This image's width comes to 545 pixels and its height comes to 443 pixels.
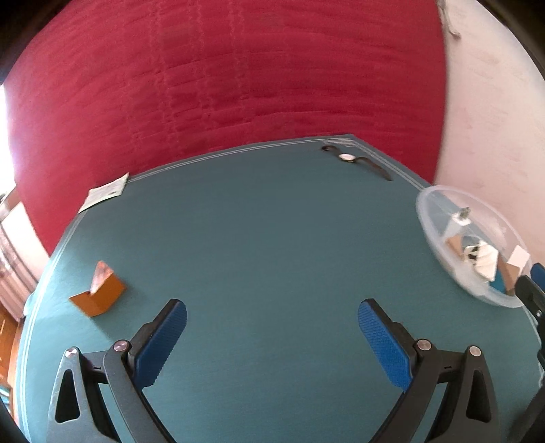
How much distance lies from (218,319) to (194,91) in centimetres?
49.1

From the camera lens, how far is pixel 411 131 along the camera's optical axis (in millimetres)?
551

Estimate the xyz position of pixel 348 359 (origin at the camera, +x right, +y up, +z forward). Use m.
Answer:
(0.057, -0.091, 0.135)

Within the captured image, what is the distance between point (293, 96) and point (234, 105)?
0.148m

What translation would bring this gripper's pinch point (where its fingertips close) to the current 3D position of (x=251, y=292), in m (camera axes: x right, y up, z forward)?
(-0.020, -0.013, 0.057)

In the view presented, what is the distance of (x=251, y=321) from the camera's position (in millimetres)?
167

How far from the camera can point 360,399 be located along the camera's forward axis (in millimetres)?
110

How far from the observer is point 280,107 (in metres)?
0.456

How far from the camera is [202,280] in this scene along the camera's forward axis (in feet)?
0.659

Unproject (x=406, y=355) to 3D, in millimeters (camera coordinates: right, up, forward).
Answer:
(49, -43, 58)

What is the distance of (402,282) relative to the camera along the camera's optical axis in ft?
0.588

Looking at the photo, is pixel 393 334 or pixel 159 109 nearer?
pixel 393 334

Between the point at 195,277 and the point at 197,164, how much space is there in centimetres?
32.3

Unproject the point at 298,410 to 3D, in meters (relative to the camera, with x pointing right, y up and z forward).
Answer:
(0.017, -0.118, 0.110)

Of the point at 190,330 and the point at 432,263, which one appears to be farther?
the point at 432,263

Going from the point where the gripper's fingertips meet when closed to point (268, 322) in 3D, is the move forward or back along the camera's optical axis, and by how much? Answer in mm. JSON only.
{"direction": "forward", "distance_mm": 35}

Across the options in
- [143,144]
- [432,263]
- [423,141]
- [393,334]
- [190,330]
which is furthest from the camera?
[423,141]

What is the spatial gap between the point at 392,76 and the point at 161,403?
82.9 centimetres

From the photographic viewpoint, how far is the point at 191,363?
5.48 inches

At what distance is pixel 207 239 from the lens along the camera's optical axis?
0.246 metres

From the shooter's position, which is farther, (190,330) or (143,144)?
(143,144)

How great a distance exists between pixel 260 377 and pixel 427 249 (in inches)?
8.97

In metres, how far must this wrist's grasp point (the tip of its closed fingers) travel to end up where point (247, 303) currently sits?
0.059

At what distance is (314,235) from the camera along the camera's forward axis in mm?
238

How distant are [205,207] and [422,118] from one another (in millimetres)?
776

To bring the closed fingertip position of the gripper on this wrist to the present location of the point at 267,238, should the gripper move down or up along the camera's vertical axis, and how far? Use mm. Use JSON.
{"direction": "up", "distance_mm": 36}

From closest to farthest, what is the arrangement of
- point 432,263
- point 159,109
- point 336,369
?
point 336,369 → point 432,263 → point 159,109
